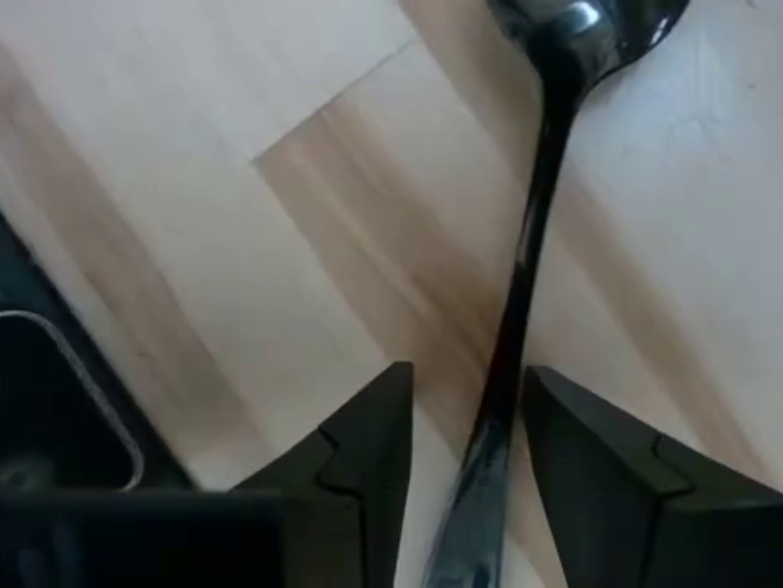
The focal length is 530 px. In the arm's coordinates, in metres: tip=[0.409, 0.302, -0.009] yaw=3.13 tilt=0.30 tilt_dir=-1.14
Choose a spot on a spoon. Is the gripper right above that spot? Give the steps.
Spoon: at (583, 38)
Where the gripper would land: (474, 387)
Gap right in the image ~ 0.017 m
Gap up in the image ~ 0.062 m
Image right, in the arm's axes = (cos(yaw), sin(yaw)) = (cos(3.13), sin(3.13)) = (-1.000, 0.012)
Image up, in the arm's axes = (-sin(yaw), cos(yaw)) = (-0.012, -1.000)
Move = gap right * image right + gap up * image up = 0.017 * (-1.000, 0.012) + 0.062 * (-0.012, -1.000) = (-0.018, -0.062) m
Goal = tip + move = (0.409, 0.302) + (-0.018, -0.062) = (0.391, 0.240) m
Length of the move = sqrt((-0.018)**2 + (-0.062)**2) = 0.065 m
Lined up (within 0.02 m)? 0.065 >= 0.02, so no
